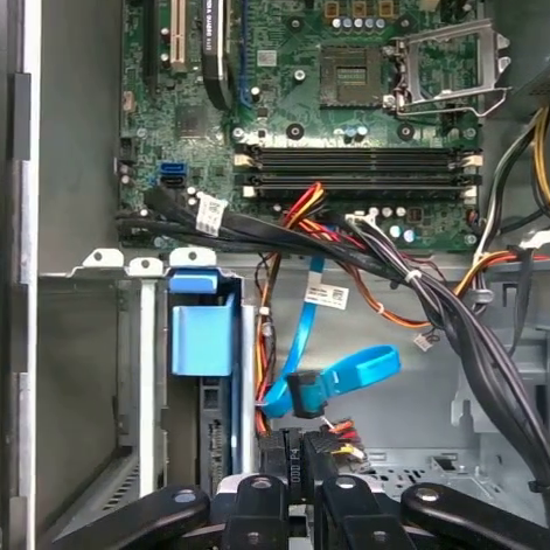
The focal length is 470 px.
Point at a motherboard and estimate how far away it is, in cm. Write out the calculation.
Position in the image: (259, 95)
Opposite edges: (122, 120), (478, 120)
Apparent span = 478 - 122 = 356 px
Physical span: about 24.3 cm
Depth = focal length * physical span / apparent span = 470 * 24.3 / 356 = 32.1 cm
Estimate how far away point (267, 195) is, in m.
0.30
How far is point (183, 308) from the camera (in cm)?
17.6
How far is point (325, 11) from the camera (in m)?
0.31
